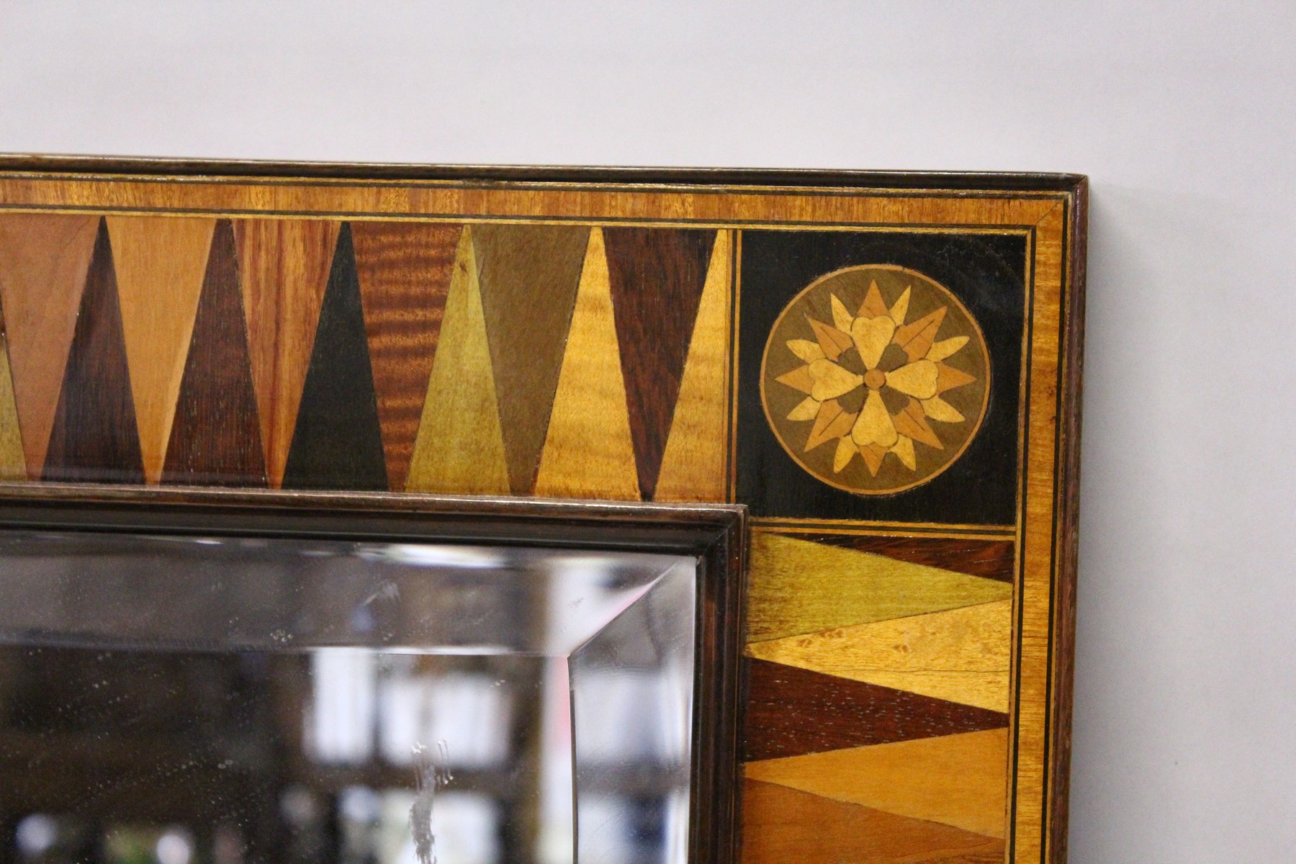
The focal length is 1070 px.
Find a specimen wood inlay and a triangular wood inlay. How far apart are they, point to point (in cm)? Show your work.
Specimen wood inlay: at (590, 399), depth ≈ 27.9 cm
Triangular wood inlay: at (654, 327), depth ≈ 27.8 cm
Offset in the image plane ≈ 2.5 cm
Depth offset = 27.9 - 27.8 = 0.1 cm
Total distance = sqrt(offset in the image plane^2 + depth offset^2) = sqrt(2.5^2 + 0.1^2) = 2.5 cm
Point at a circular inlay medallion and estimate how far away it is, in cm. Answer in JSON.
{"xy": [875, 379], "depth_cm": 27.5}
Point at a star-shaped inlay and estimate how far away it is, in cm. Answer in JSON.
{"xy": [876, 381], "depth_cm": 27.5}
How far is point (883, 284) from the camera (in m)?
0.275
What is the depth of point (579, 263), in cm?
27.9
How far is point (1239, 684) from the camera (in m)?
0.280
